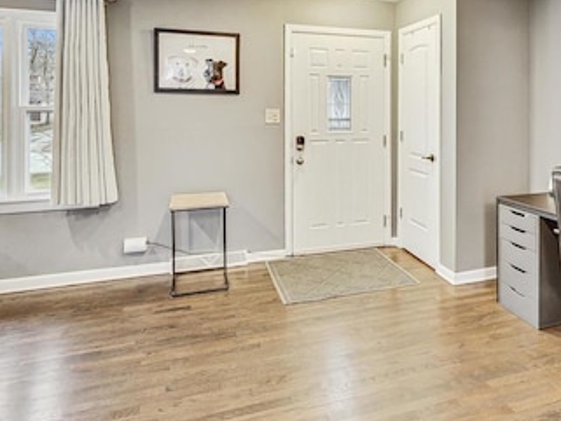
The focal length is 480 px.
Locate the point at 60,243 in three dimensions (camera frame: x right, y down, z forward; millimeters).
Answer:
(-1623, 220, 4002)

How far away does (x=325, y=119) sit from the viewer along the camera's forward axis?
4.32 metres

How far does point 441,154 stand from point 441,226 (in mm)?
567

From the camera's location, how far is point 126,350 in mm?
2931

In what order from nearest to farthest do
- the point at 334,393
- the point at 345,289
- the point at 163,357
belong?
the point at 334,393, the point at 163,357, the point at 345,289

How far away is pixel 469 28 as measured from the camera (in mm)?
3317

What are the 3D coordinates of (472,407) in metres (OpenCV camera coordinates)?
(0.86, 0.86, 2.14)

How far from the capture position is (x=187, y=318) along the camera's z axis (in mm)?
3302

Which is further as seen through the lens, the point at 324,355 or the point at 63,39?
the point at 63,39

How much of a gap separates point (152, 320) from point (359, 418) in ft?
5.34

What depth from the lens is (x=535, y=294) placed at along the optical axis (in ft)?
9.28

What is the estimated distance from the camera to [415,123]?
402 cm

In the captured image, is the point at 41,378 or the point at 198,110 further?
the point at 198,110

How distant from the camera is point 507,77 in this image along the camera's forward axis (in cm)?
347

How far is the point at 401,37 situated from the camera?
4171 millimetres

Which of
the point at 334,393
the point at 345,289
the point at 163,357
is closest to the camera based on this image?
the point at 334,393

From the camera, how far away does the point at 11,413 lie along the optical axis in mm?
2415

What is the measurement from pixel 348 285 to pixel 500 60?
2.08 metres

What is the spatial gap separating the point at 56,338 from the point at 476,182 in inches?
116

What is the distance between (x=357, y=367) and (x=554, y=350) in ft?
3.62

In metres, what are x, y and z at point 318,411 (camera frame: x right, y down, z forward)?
(0.19, 0.86, 2.22)

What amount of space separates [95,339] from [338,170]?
2343 millimetres

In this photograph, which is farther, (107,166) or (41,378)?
(107,166)
